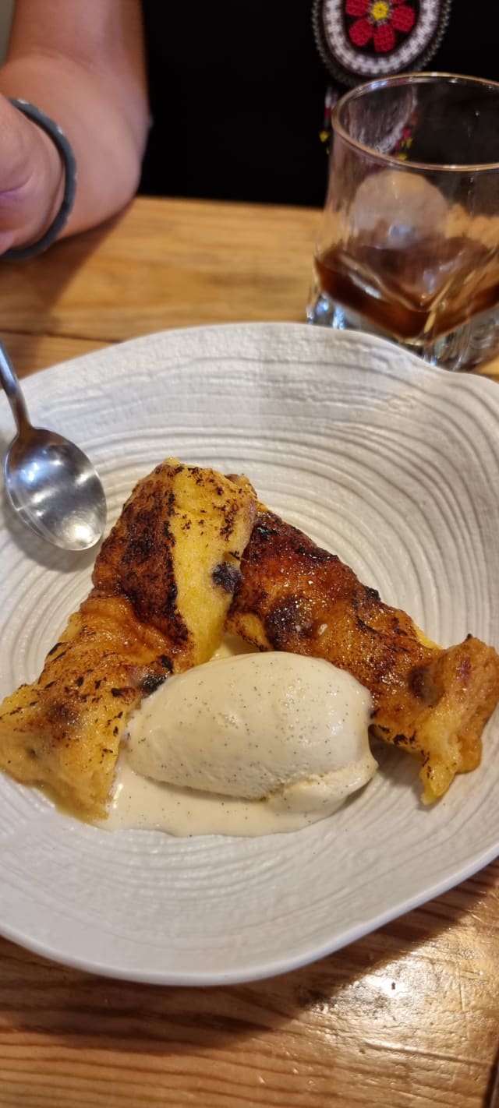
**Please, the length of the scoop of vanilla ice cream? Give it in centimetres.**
7.2

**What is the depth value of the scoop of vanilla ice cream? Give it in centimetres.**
29.1

